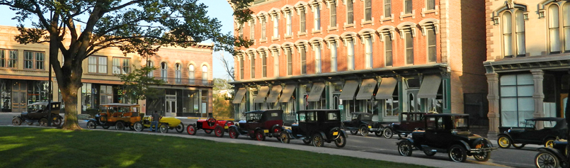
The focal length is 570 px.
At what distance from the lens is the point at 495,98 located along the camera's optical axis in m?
34.2

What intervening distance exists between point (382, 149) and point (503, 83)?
1398cm

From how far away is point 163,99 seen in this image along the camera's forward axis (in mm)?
73464

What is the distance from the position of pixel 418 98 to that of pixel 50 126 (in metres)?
24.7

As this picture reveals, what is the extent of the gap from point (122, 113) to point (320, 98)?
776 inches

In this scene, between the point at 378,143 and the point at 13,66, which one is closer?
the point at 378,143

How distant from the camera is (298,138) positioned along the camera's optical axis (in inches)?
1025

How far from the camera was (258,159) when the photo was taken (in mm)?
15029

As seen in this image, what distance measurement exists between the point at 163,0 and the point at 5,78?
1663 inches

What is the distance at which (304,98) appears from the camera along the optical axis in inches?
1995

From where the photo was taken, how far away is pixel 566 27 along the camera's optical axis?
31055 mm

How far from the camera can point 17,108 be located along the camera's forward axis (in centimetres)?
6133

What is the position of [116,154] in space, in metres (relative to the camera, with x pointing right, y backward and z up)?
(-4.22, -14.22, -1.77)

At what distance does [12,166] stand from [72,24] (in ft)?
50.3

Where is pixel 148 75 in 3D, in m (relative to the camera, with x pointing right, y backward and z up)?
(-17.05, -70.91, 1.06)

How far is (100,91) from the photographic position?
67477 millimetres

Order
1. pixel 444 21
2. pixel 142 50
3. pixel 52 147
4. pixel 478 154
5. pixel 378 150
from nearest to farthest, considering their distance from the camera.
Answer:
pixel 52 147 → pixel 478 154 → pixel 378 150 → pixel 142 50 → pixel 444 21

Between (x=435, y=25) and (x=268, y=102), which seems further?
(x=268, y=102)

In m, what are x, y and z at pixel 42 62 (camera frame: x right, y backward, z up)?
(-26.90, -63.15, 2.44)

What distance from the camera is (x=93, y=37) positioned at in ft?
86.5

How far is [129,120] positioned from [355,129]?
44.1ft

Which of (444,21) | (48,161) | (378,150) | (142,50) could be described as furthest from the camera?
(444,21)

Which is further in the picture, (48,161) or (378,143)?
(378,143)
